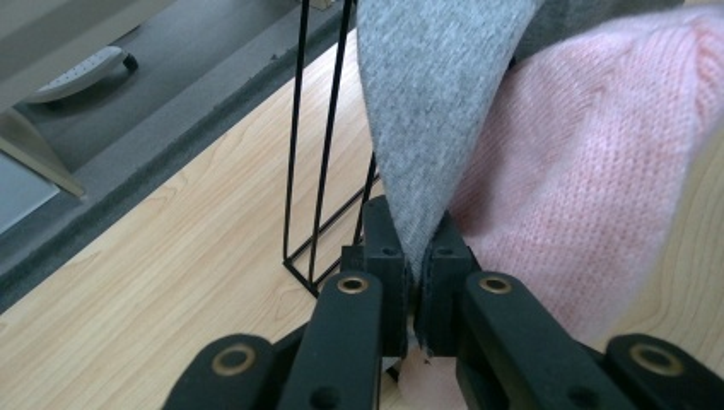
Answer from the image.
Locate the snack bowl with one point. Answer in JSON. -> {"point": null}
Which is further into the scene, the point at (19, 263) or the point at (584, 46)? Answer in JSON. -> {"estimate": "point at (19, 263)"}
Which is further off, the point at (665, 337) or the point at (181, 306)? Answer in JSON. -> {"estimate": "point at (181, 306)"}
